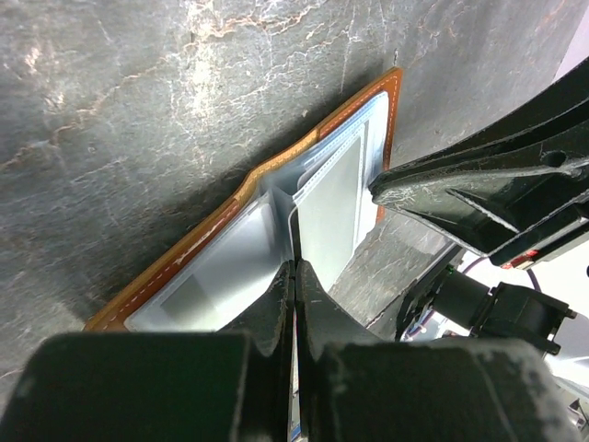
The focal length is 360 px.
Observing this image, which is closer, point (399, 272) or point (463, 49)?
point (463, 49)

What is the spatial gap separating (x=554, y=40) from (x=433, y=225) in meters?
0.390

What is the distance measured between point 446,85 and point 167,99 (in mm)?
199

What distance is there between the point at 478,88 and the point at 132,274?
0.287m

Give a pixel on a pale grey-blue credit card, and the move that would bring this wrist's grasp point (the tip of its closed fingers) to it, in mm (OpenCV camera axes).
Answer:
[329,210], offset (15, -25, 11)

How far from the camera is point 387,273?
0.324m

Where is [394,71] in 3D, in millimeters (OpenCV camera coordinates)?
(42, -68, 161)

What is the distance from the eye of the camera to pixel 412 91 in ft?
0.657

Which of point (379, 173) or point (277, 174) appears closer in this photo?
point (277, 174)

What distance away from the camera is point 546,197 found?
17.8 centimetres

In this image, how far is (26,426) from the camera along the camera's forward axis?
29mm

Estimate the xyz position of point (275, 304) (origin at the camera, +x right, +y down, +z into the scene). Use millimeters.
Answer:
(-7, 22, 96)

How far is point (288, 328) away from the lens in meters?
0.080

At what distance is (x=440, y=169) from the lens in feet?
0.569

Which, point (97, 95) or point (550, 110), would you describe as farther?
point (550, 110)

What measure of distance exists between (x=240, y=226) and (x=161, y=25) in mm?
63

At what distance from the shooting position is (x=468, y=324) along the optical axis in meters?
0.444

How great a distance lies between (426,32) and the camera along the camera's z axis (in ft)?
0.599
